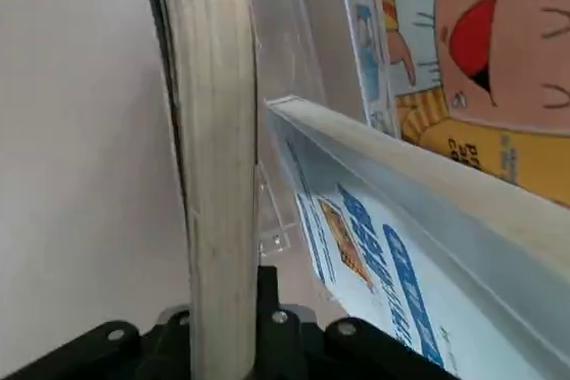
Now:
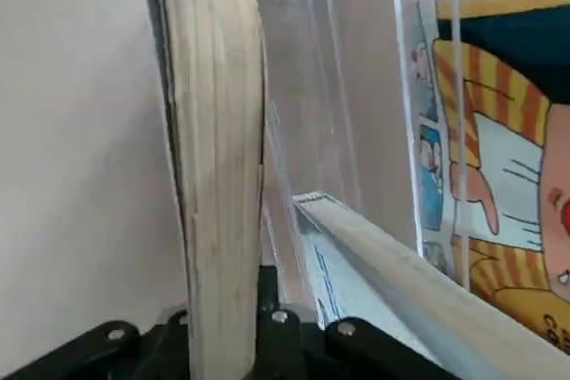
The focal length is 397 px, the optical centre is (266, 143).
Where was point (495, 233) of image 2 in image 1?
[413, 83]
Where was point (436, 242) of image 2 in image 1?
[378, 111]
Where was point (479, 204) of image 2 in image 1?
[402, 63]
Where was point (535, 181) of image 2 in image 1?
[432, 25]
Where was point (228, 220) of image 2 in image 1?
moved
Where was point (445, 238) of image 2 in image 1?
[383, 104]
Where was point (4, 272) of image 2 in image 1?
[19, 199]
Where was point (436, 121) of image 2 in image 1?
out of view
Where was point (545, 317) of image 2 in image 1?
[449, 141]
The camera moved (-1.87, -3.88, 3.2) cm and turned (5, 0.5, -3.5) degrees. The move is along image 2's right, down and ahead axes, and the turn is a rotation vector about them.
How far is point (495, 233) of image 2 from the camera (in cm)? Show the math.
Same point in image 1: (413, 83)
Lens distortion: small
Without the rotation = (413, 83) rotated by (-5, -0.5, 3.5) degrees = (410, 127)
Disparity in y = 127 - 233 = -106 px
Pixels from centre = 127 - 143 = -16 px
Depth = (focal length * move down - pixels from centre * move ahead) / disparity = (397 * (-3.88) - (-16) * 3.2) / (-106) = (-1540.36 - (-51.2)) / (-106) = -1489.16 / (-106) = 14.0 cm
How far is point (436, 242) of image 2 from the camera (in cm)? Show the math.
Same point in image 1: (378, 111)
Lens distortion: small
Without the rotation = (378, 111) rotated by (-5, -0.5, 3.5) degrees = (375, 152)
Disparity in y = 152 - 242 = -90 px
Pixels from centre = 152 - 143 = 9 px
Depth = (focal length * move down - pixels from centre * move ahead) / disparity = (397 * (-3.88) - 9 * 3.2) / (-90) = (-1540.36 - 28.8) / (-90) = -1569.16 / (-90) = 17.4 cm
